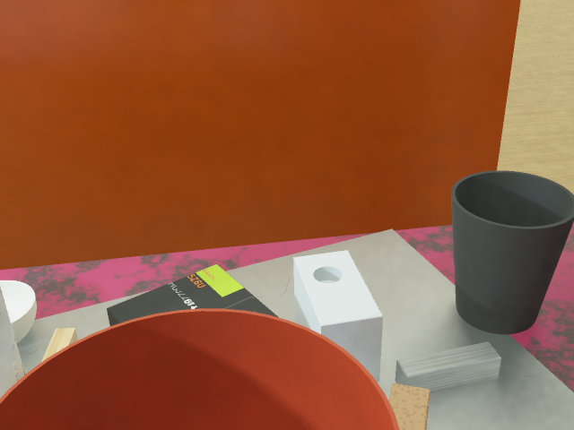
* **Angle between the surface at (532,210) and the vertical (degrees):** 8
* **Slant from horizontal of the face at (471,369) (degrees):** 90
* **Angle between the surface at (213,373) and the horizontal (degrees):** 85
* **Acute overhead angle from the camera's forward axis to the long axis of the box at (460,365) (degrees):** 76
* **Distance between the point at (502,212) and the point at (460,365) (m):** 0.143
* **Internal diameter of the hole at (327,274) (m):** 0.021
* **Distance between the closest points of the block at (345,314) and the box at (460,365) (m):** 0.011
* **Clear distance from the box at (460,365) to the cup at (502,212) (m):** 0.032
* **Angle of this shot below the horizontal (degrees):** 30
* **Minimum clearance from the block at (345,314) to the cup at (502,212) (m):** 0.077
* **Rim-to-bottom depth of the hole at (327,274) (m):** 0.013
